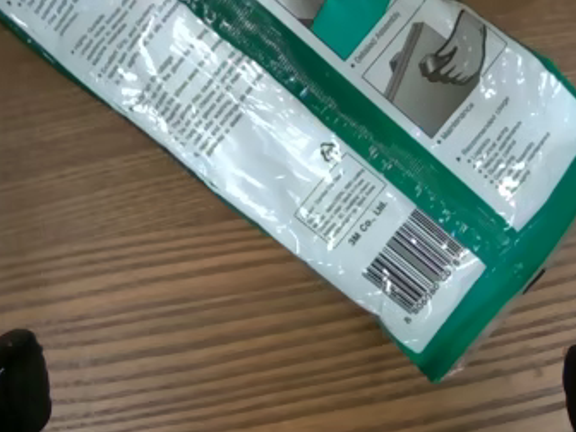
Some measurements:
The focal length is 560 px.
**Question:** With respect to the gripper, is the barcode located on the left or on the right? Answer in a sentence.
**Answer:** The side of the gripper that the barcode is on is the right.

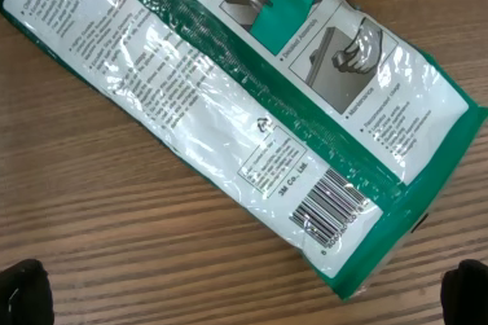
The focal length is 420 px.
**Question:** With respect to the gripper, is the green packet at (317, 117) located on the left or on the right? Answer in a sentence.
**Answer:** The side of the gripper that the green packet is on is the right.

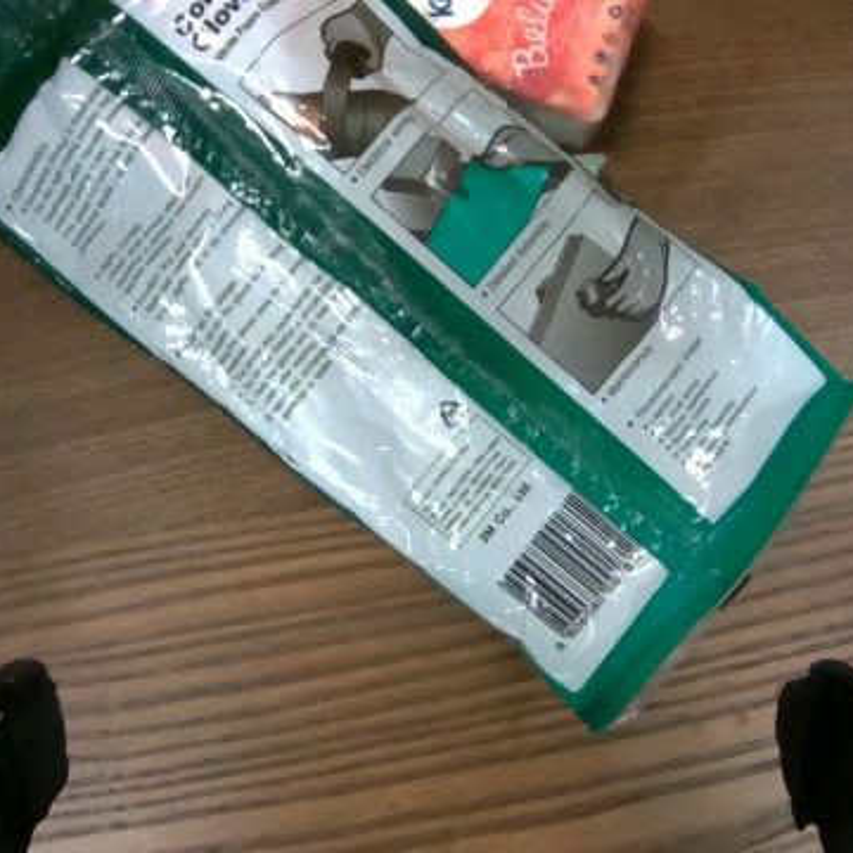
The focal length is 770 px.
**Question:** With respect to the gripper, is the barcode located on the left or on the right? Answer in a sentence.
**Answer:** The side of the gripper that the barcode is on is the right.

